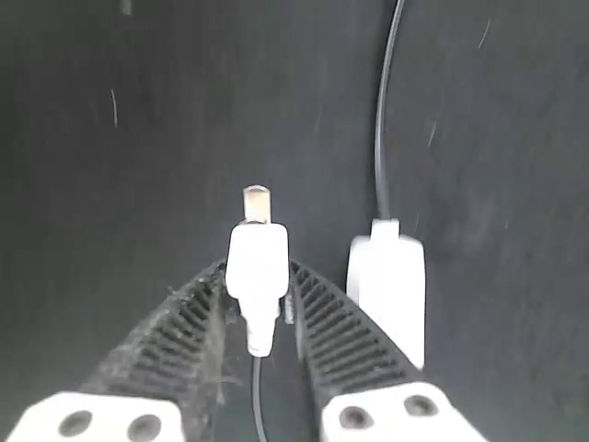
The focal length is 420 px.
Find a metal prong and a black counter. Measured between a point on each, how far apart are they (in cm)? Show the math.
Metal prong: pixel (256, 203), depth ≈ 11.9 cm
Black counter: pixel (110, 137), depth ≈ 15.7 cm
Gap in the image plane ≈ 6.3 cm
Depth gap = 15.7 - 11.9 = 3.8 cm
Straight-line distance = √(gap in the image plane² + depth gap²) = √(6.3² + 3.8²) = 7.4 cm
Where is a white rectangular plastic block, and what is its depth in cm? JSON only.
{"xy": [386, 286], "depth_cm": 17.6}
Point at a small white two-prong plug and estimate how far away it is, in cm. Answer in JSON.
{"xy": [258, 253], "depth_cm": 11.5}
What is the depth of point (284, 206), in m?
0.176
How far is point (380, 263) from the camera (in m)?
0.175
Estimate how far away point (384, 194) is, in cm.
18.4
